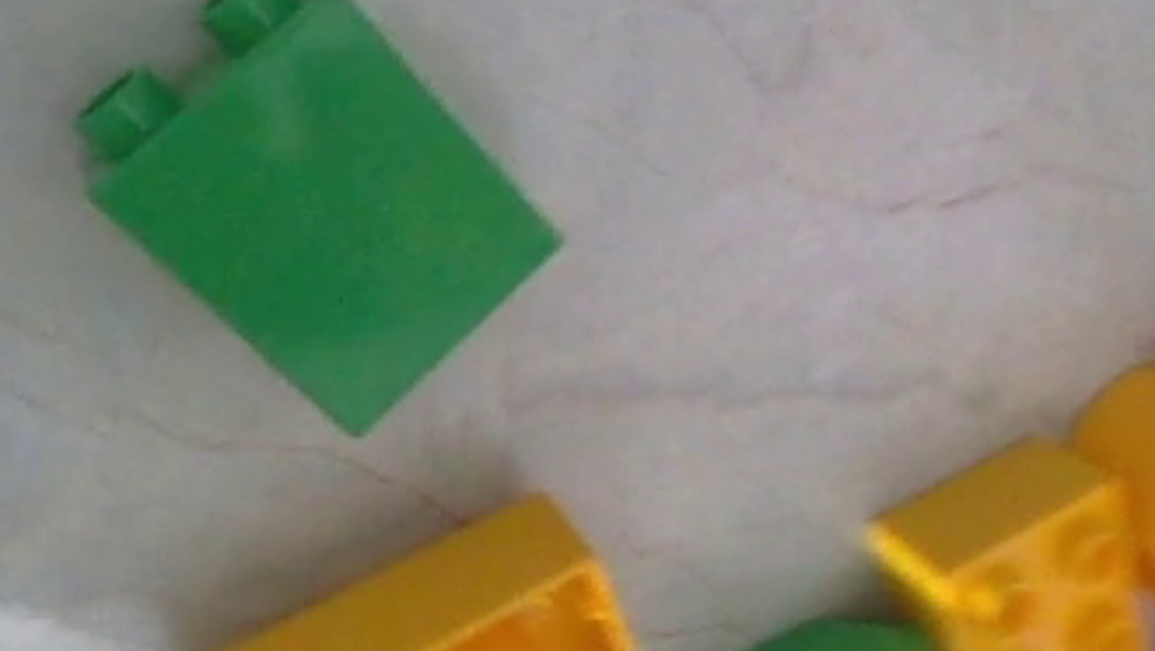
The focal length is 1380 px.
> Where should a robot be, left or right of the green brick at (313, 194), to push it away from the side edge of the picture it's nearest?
Left
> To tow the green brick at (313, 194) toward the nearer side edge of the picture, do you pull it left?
Yes
